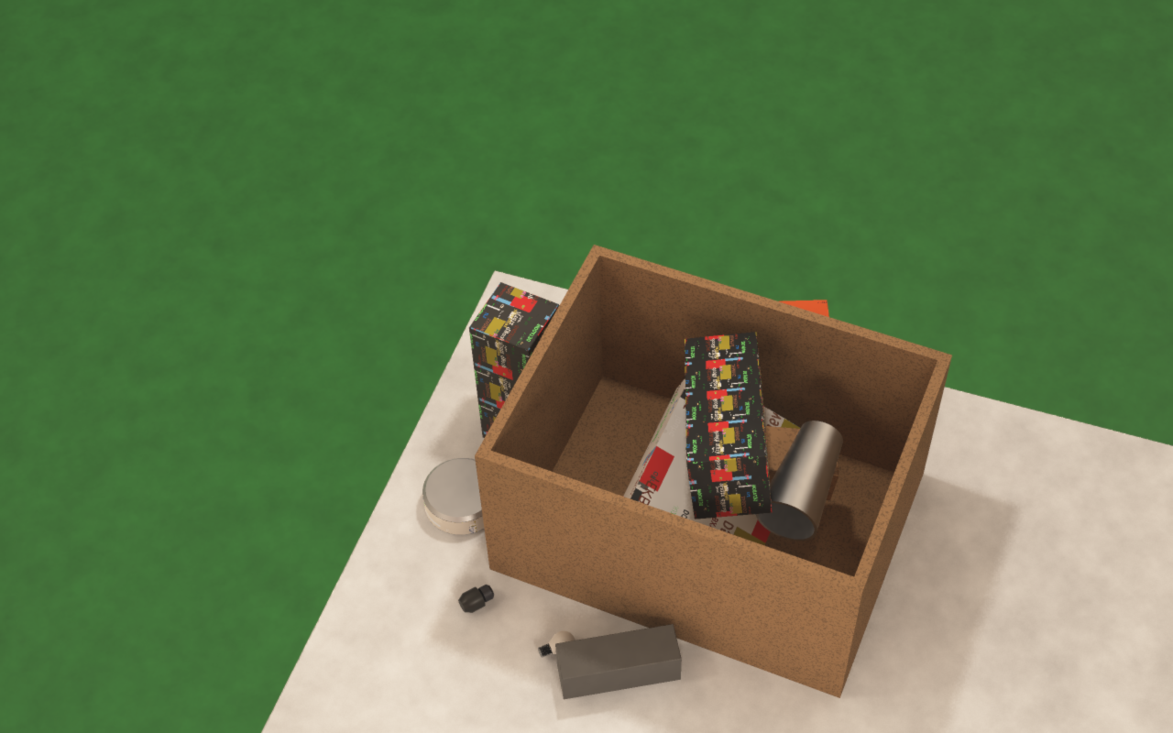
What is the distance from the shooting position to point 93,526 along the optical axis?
9.548 ft

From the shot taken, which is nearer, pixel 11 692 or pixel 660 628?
pixel 660 628

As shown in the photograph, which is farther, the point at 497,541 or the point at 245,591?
the point at 245,591

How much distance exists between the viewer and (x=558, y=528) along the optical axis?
67.82 inches

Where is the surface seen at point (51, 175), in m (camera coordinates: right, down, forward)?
(-1.076, -0.385, 3.419)

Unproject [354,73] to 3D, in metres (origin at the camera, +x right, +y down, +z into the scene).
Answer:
(-0.489, -0.617, 3.579)

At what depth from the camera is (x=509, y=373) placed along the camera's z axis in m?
1.830

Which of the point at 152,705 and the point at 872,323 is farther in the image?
the point at 872,323

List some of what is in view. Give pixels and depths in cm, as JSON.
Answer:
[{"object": "box", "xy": [726, 427], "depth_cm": 167.6}, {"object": "plug", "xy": [476, 598], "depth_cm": 180.9}]

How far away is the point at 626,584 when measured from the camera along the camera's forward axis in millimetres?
1754

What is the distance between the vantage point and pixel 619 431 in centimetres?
196.0

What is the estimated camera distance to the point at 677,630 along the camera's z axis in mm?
1786

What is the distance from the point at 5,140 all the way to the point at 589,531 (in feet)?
7.326

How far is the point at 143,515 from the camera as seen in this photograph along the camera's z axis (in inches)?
115.02

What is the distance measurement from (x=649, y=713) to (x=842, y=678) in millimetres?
201

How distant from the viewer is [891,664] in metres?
1.775

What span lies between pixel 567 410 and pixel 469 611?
255 mm

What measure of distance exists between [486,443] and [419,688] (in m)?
0.282
